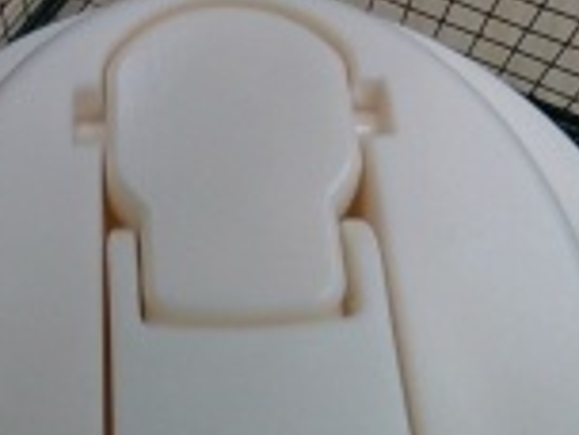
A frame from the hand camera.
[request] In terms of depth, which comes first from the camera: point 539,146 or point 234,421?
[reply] point 234,421
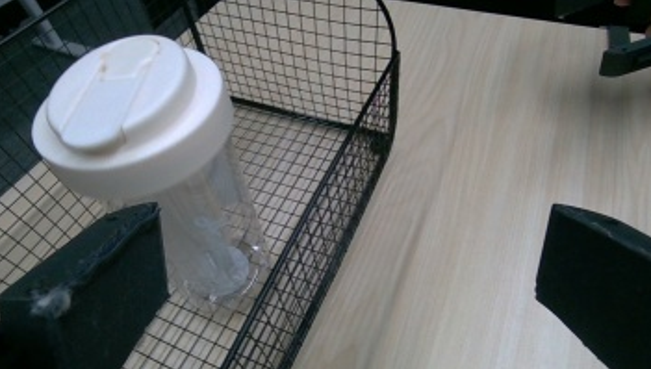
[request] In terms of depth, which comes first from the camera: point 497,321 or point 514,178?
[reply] point 497,321
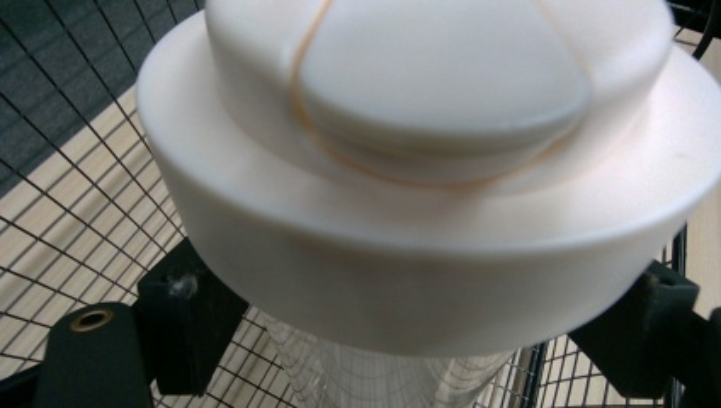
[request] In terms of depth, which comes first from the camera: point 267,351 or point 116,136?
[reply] point 267,351
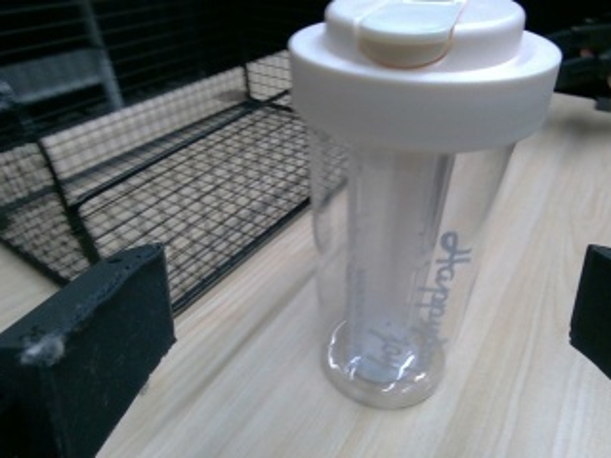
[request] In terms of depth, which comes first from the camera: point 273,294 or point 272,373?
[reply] point 272,373
